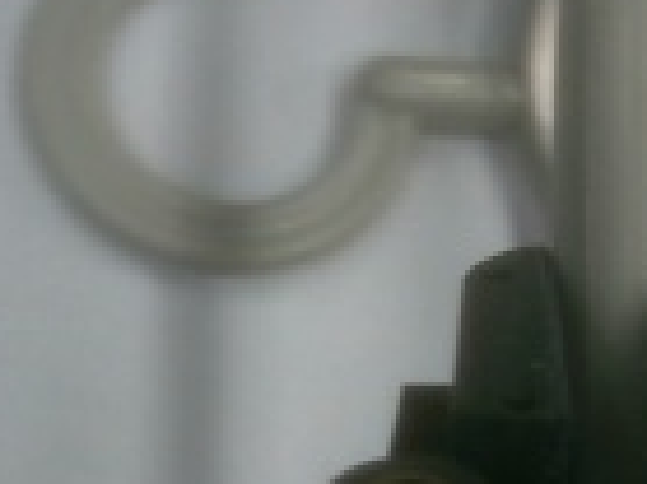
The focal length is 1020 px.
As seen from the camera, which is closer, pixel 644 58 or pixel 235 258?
pixel 644 58

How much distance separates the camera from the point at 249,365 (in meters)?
0.176

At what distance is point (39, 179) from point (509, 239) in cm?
8.4

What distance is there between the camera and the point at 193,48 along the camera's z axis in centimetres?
18.6

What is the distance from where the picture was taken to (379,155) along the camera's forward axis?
0.621ft

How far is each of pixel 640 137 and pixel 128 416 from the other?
4.11 inches

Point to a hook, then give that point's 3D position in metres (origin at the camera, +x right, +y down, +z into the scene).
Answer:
(235,235), at (-0.014, -0.001, 0.177)

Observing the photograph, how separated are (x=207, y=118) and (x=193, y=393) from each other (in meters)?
0.048

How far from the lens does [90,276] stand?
172 millimetres

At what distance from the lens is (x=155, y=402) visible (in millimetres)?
171

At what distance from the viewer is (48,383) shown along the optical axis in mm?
167

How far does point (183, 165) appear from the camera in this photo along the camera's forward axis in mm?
181

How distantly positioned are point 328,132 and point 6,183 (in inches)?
2.13

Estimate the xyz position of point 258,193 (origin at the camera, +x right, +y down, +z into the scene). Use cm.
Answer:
(-1.1, -0.9, 18.3)

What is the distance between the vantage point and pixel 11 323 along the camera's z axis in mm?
168

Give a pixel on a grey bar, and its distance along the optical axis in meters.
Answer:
[607,58], 0.094 meters

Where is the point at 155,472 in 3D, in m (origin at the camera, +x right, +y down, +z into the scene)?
(-0.026, 0.037, 0.168)

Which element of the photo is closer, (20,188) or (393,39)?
(20,188)
